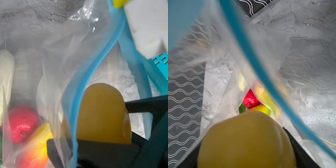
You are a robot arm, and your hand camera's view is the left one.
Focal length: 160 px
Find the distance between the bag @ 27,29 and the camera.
approximately 0.340 metres

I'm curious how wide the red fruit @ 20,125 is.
approximately 0.050 metres

